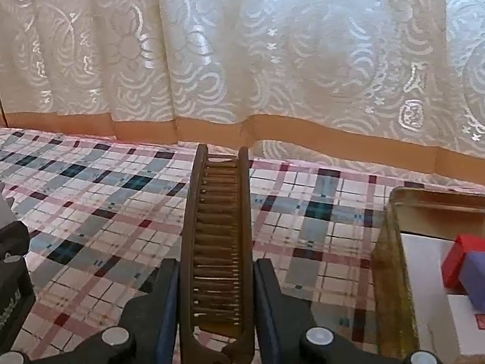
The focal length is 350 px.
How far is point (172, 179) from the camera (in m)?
0.33
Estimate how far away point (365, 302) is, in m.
0.19
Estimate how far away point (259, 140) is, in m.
0.38
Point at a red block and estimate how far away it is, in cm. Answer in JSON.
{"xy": [466, 243], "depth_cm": 16.9}
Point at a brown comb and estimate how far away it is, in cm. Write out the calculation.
Location: (216, 240)
Endpoints: (180, 265), (252, 264)
Size in the image = sqrt((252 - 180)^2 + (265 - 264)^2) = 72 px
Real size: about 2.4 cm
Depth = focal length * real size / size in the image = 350 * 2.4 / 72 = 11.7 cm
